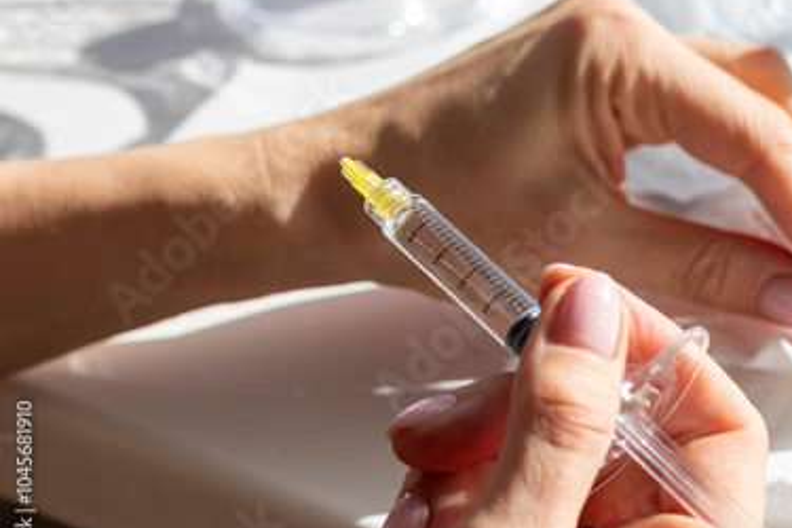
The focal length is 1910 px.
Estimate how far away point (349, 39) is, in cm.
59.1
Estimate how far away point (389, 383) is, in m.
0.48
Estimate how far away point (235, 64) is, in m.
0.59
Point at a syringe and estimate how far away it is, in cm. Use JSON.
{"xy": [638, 391], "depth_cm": 38.9}
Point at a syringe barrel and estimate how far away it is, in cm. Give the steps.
Location: (461, 269)
Opposite edges: (387, 182), (526, 332)
Size in the image = √((526 − 387)² + (332 − 182)²) = 205 px
True size ≈ 4.4 cm
Depth = focal length × true size ÷ size in the image = 1910 × 4.4 ÷ 205 = 41.0 cm
